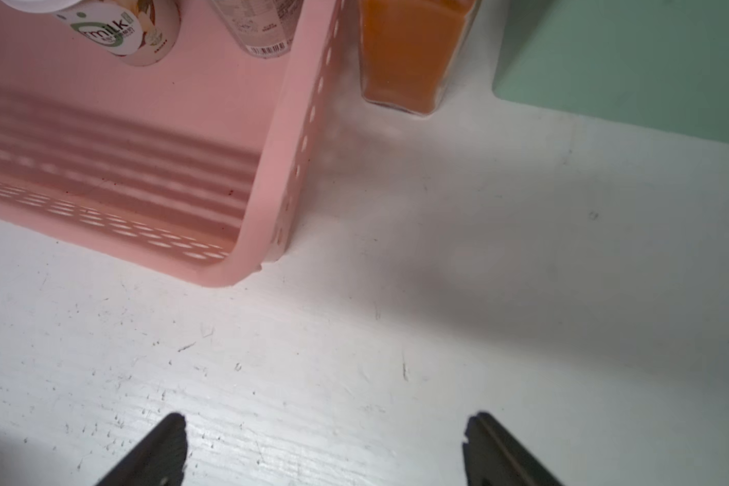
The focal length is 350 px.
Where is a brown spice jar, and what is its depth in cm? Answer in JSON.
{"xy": [418, 22], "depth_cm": 12.6}
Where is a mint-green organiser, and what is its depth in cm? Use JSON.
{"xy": [658, 34], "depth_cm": 12.5}
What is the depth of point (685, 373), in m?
0.168
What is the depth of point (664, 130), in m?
0.180
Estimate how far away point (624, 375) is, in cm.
17.0
